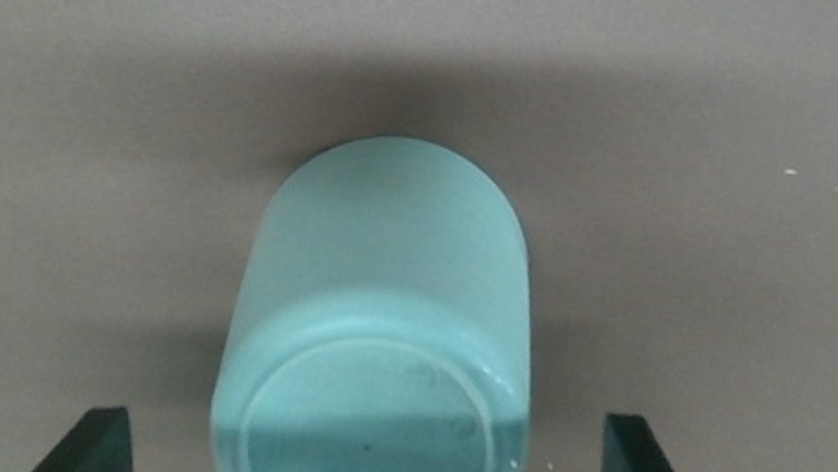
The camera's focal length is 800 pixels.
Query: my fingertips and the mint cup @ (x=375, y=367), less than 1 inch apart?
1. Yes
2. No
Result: 2
